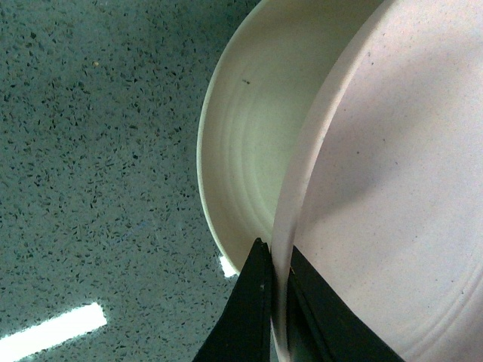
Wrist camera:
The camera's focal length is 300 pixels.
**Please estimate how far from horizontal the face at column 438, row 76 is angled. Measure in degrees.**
Roughly 19°.

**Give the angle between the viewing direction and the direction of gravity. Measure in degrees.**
Roughly 16°.

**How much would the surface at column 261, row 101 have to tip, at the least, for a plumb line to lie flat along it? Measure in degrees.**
Roughly 72°.

